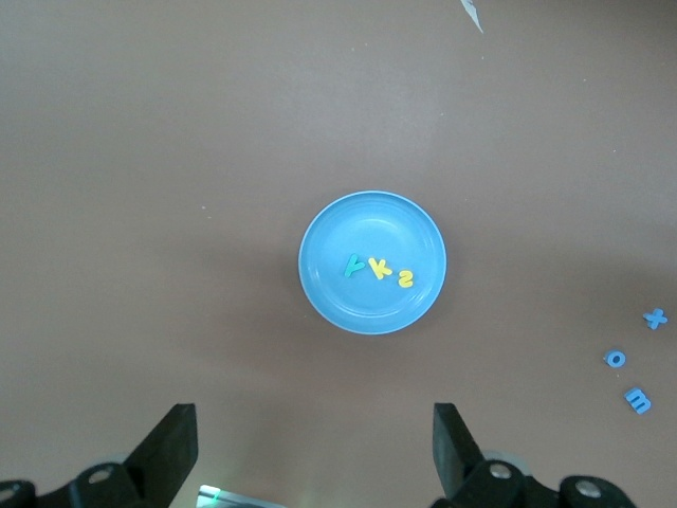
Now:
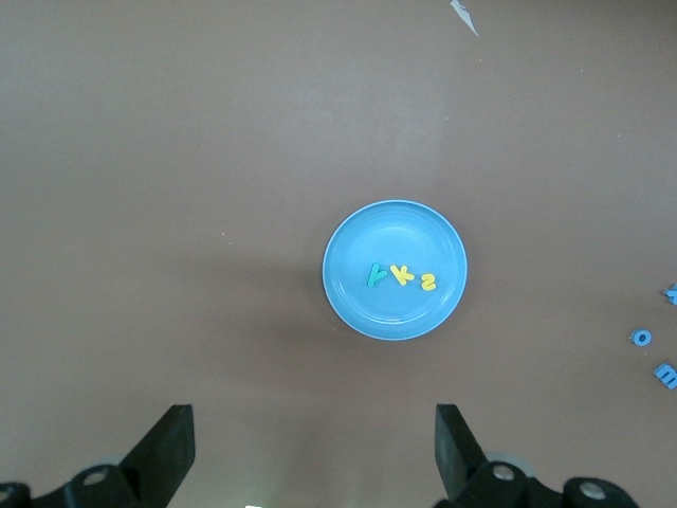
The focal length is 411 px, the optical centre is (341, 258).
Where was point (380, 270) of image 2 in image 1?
[358, 261]
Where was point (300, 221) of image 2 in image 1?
[283, 203]
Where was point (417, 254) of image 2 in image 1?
[397, 249]
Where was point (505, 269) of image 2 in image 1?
[485, 274]
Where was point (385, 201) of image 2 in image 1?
[370, 191]
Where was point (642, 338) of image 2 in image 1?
[616, 359]
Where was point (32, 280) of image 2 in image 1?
[4, 234]
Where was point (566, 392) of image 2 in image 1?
[534, 405]
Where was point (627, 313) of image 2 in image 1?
[604, 333]
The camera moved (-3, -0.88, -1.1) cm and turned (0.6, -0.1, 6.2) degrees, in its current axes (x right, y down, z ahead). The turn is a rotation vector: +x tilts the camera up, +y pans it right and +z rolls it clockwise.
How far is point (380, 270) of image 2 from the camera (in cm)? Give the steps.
Match in image 1: (358, 261)
Lens distortion: small
With the camera's turn undone = (358, 261) rotated by (-0.6, 0.1, -6.2) degrees = (359, 263)
Disparity in x = 359 − 380 = -21 px
Pixels from centre = 359 − 341 = 18 px
Depth = (focal length × move right − pixels from centre × move ahead) / disparity = (411 × (-3) − 18 × (-1.1)) / (-21) = (-1233 − (-19.8)) / (-21) = -1213.2 / (-21) = 57.8 cm
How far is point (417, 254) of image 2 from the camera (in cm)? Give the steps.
Match in image 1: (397, 249)
Lens distortion: small
With the camera's turn undone = (397, 249) rotated by (-0.6, 0.1, -6.2) degrees = (397, 247)
Disparity in x = 397 − 417 = -20 px
Pixels from centre = 397 − 341 = 56 px
Depth = (focal length × move right − pixels from centre × move ahead) / disparity = (411 × (-3) − 56 × (-1.1)) / (-20) = (-1233 − (-61.6)) / (-20) = -1171.4 / (-20) = 58.6 cm
